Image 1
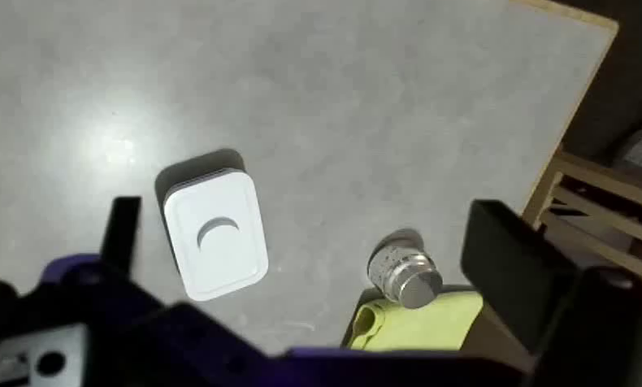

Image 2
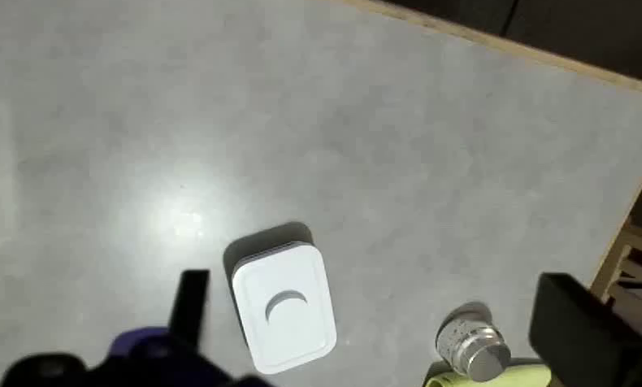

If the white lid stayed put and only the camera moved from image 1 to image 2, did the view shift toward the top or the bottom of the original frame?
The top
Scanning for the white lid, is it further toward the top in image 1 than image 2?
Yes
